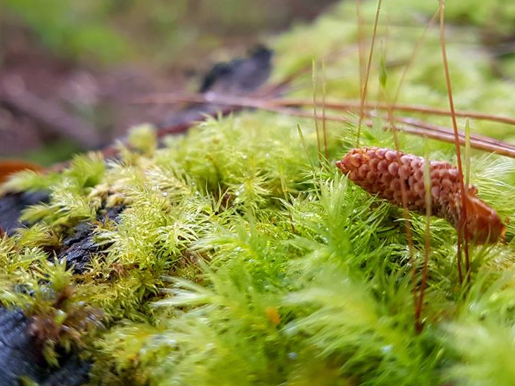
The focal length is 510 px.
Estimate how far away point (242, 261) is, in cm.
4.5
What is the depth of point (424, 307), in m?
0.042
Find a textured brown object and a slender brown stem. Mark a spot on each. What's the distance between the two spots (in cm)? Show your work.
Textured brown object: pixel (441, 184), depth ≈ 4.6 cm
Slender brown stem: pixel (427, 241), depth ≈ 4.1 cm
Offset in the image plane ≈ 0.5 cm
Depth offset = 4.6 - 4.1 = 0.5 cm
Total distance = √(offset in the image plane² + depth offset²) = √(0.5² + 0.5²) = 0.7 cm
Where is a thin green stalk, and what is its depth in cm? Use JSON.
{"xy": [449, 93], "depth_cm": 4.6}
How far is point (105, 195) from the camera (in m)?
0.060
